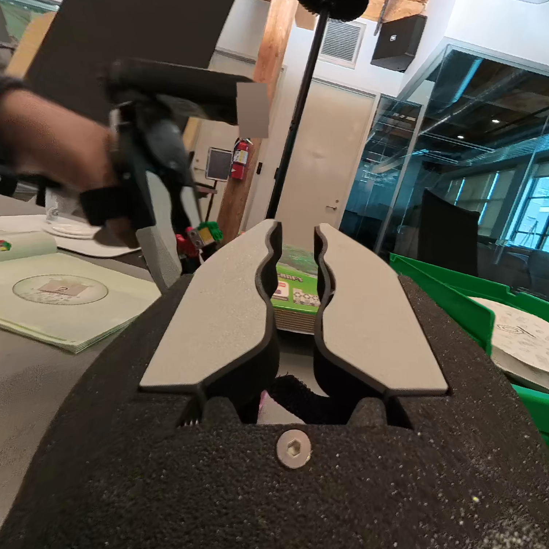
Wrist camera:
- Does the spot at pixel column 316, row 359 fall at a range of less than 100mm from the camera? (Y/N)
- Y
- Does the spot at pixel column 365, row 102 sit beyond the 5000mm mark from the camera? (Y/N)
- N
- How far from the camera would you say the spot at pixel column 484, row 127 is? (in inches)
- The depth is 156.9in.
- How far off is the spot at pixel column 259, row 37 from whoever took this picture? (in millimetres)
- It's roughly 3406mm from the lens.
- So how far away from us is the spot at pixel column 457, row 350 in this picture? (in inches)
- Roughly 2.7in.
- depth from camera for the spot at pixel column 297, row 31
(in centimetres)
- Approximately 334.2cm.
